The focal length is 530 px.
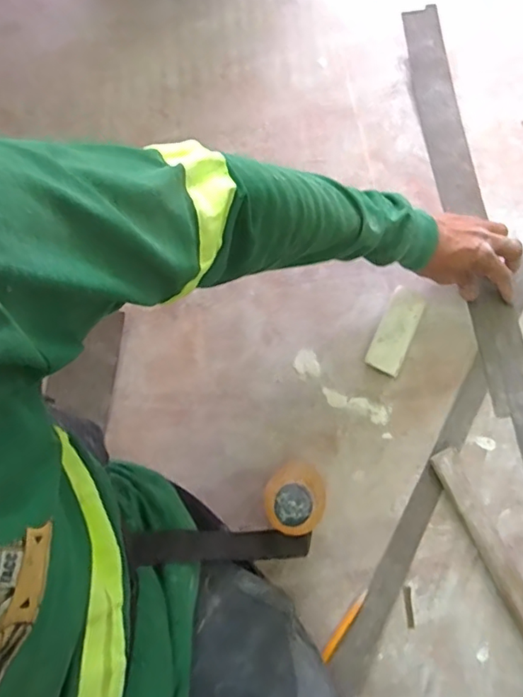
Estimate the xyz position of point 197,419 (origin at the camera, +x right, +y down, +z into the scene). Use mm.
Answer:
(-69, 73, 647)

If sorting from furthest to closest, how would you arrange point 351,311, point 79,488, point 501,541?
point 351,311 → point 501,541 → point 79,488

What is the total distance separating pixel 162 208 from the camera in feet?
1.066

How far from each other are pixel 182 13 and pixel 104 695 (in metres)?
0.805

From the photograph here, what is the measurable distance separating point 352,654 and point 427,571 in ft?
0.348

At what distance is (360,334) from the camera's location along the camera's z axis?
639 millimetres

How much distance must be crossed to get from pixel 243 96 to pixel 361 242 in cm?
35.5

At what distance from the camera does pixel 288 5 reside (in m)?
0.743

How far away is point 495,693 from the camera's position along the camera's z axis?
0.568 metres

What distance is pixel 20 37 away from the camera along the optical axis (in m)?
0.784

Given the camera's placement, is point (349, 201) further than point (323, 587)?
No

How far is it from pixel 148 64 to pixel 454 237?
0.533m

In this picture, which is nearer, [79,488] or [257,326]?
[79,488]

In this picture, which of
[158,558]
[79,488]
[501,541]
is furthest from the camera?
[501,541]

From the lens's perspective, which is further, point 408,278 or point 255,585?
point 408,278

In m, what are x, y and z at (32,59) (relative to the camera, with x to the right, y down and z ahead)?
(-0.340, -0.436, 0.761)

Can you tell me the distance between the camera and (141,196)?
1.012 ft

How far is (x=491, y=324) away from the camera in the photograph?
62.0 cm

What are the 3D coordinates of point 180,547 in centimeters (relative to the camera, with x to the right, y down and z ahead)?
(-6.3, 15.5, 48.5)

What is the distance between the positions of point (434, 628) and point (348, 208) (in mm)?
429

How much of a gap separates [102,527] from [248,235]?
0.226m

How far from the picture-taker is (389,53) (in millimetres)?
699

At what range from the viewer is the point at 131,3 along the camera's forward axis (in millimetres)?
758
